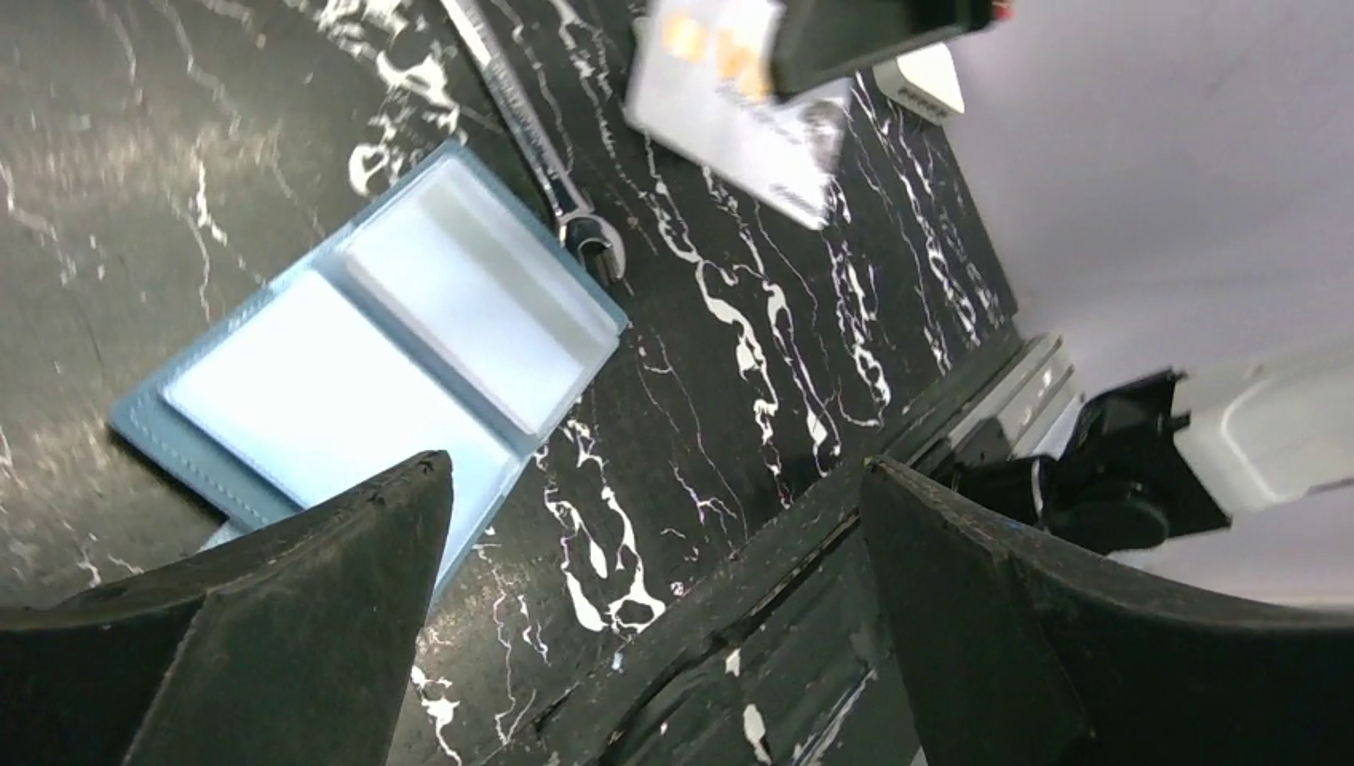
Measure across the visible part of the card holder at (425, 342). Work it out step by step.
True size ~ 10.2 cm
Edges: (278, 277), (502, 500)
Size in the image = sqrt((502 - 278)**2 + (500 - 277)**2) = 316 px
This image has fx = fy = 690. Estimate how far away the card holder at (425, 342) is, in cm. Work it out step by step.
Distance from the camera = focal length * true size / size in the image = 690 * 10.2 / 316 = 22.3 cm
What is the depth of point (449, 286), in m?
0.24
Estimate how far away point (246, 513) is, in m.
0.19
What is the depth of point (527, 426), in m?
0.25
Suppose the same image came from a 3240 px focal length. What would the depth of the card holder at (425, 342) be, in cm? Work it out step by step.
Distance from the camera = focal length * true size / size in the image = 3240 * 10.2 / 316 = 104.6 cm
